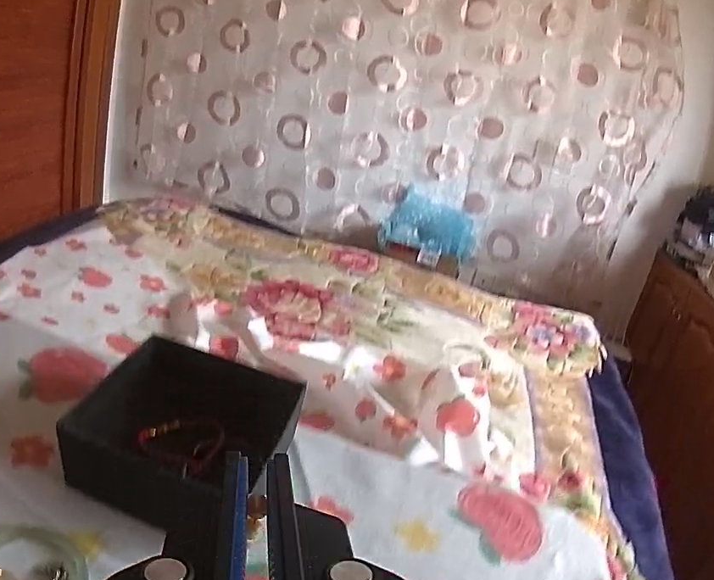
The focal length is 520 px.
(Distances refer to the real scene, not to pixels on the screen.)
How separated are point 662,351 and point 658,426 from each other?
302 mm

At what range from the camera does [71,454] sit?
27.2 cm

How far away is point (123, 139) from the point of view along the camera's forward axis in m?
2.190

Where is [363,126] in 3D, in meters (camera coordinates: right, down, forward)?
(0.042, -0.657, 2.043)

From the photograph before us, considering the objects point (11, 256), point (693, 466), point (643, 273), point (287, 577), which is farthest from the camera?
point (643, 273)

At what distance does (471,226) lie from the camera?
2093 mm

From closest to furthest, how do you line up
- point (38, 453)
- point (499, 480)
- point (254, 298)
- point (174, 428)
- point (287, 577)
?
point (287, 577)
point (38, 453)
point (174, 428)
point (499, 480)
point (254, 298)

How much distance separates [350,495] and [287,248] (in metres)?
1.154

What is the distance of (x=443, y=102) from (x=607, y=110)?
2.191 ft

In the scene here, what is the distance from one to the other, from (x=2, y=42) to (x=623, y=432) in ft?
5.319

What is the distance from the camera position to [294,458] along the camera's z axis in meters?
0.377

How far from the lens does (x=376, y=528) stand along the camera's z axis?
33.5cm

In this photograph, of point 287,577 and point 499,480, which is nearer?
point 287,577

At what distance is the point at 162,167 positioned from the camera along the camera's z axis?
2218 mm

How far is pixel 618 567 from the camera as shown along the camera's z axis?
687mm

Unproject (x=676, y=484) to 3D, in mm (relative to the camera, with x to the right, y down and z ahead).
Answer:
(1056, 570, 1362)

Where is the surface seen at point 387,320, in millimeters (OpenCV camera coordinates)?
(73, 70, 1234)

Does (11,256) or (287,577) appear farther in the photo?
(11,256)

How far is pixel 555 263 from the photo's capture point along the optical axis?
2.066 meters

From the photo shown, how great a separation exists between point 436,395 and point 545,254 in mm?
1401

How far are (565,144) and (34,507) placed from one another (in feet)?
6.796

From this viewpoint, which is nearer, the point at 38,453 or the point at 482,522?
the point at 38,453

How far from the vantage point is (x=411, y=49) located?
6.222 feet
